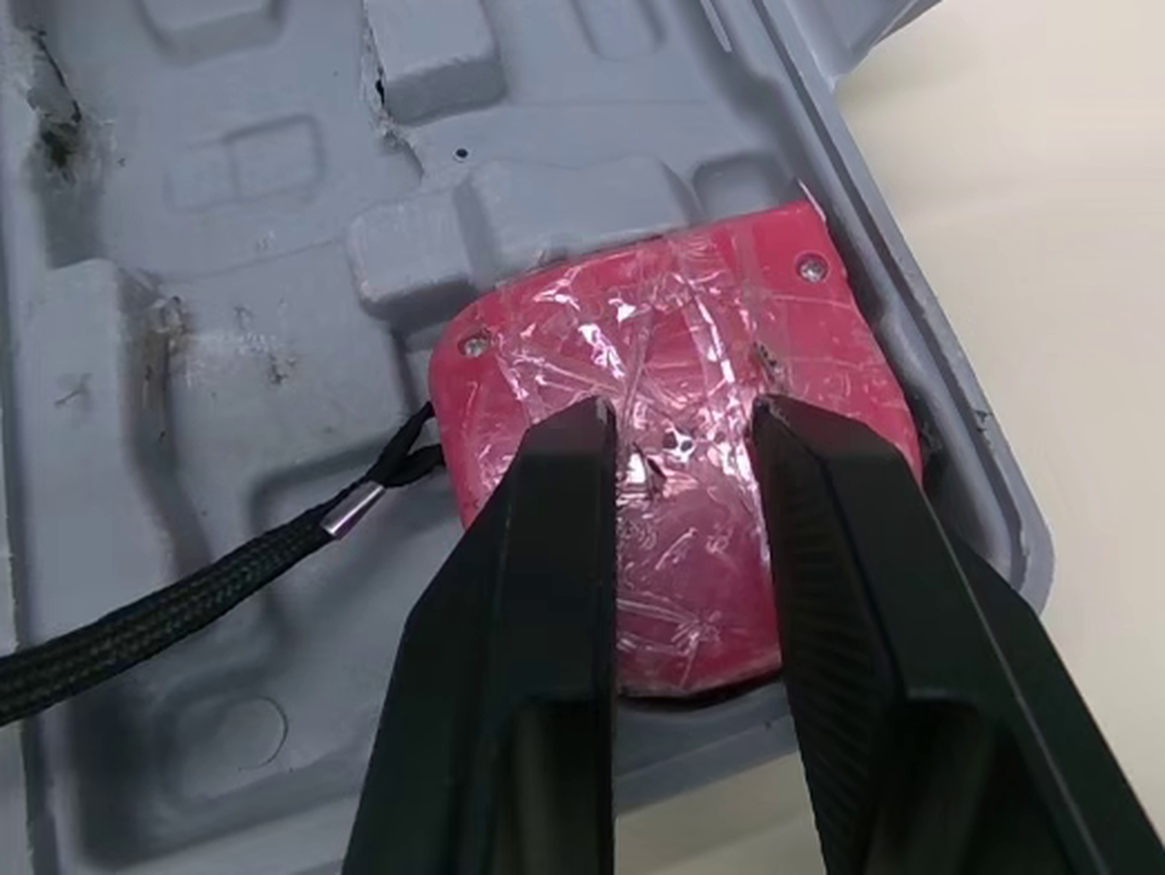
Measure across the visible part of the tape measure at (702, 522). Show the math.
Physical size ≈ 5.5 cm
Edges: (624, 246), (748, 680)
Apparent size = √((748 - 624)² + (680 - 246)²) = 451 px
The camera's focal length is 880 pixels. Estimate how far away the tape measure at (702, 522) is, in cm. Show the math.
Depth = focal length · physical size / apparent size = 880 · 5.5 / 451 = 10.7 cm
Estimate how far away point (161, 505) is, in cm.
10.7
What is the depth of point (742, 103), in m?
0.140
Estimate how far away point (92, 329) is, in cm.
11.4
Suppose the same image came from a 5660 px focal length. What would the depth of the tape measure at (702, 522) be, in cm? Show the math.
Depth = focal length · physical size / apparent size = 5660 · 5.5 / 451 = 69.0 cm
